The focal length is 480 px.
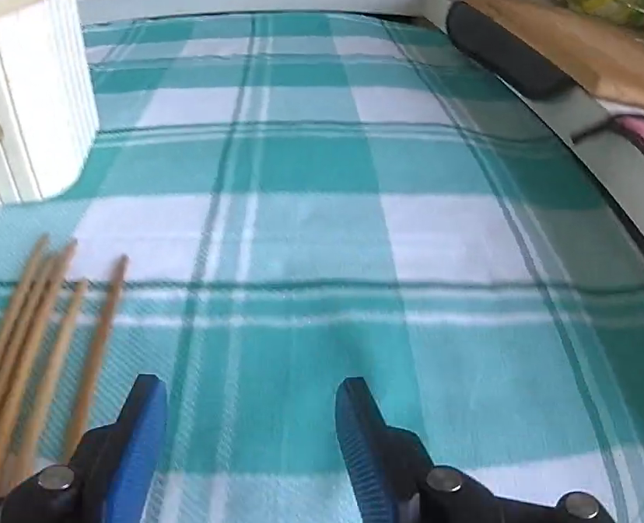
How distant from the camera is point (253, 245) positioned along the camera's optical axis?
0.808ft

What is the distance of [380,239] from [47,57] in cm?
21.8

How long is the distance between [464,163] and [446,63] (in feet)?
0.775

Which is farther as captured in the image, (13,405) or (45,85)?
(45,85)

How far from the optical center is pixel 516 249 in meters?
0.255

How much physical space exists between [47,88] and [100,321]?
0.481ft

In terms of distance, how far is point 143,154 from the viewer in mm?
312

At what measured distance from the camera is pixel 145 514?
0.139m

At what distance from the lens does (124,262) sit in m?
0.227

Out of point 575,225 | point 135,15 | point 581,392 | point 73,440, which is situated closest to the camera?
point 73,440

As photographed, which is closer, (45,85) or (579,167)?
(45,85)

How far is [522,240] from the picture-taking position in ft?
0.859

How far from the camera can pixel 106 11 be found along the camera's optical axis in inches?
22.25

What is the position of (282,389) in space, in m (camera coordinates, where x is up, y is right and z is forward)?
(-0.050, -0.015, 0.182)

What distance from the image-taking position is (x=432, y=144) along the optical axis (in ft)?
1.106

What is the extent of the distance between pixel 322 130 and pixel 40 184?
201mm

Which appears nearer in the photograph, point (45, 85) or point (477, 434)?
point (477, 434)

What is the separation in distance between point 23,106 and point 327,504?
254 mm

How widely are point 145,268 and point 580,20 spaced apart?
0.550 m

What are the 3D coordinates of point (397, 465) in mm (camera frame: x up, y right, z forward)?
(-35, 14, 78)

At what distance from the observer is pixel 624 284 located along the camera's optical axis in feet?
0.787

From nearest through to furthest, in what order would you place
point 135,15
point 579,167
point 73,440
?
point 73,440 → point 579,167 → point 135,15

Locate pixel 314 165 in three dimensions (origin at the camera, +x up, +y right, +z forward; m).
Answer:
(0.063, -0.004, 0.308)
